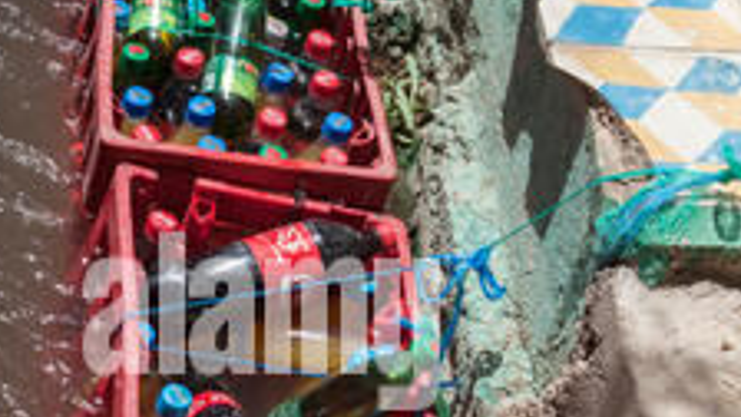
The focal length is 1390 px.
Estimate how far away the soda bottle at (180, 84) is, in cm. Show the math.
Opposite edges: (199, 47), (165, 132)
Real size ≈ 29.2 cm
Size in pixels = √((199 − 165)² + (132 − 47)²) = 92 px
Distance = focal length × real size ÷ size in pixels = 1390 × 29.2 ÷ 92 = 441.2 cm
